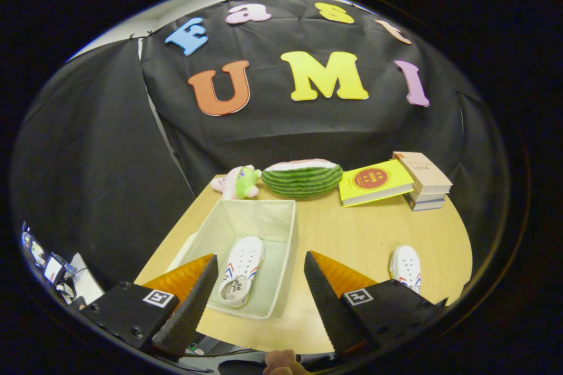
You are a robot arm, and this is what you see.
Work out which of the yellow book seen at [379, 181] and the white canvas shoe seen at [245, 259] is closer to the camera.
The white canvas shoe.
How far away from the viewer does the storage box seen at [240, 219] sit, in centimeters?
Approx. 42.7 cm.
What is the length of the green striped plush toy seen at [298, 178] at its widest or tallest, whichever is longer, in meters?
Approx. 0.292 m.
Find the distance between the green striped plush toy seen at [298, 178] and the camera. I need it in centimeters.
Approx. 55.1 cm.
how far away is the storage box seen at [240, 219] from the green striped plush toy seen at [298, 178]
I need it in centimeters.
Approx. 25.3 cm.
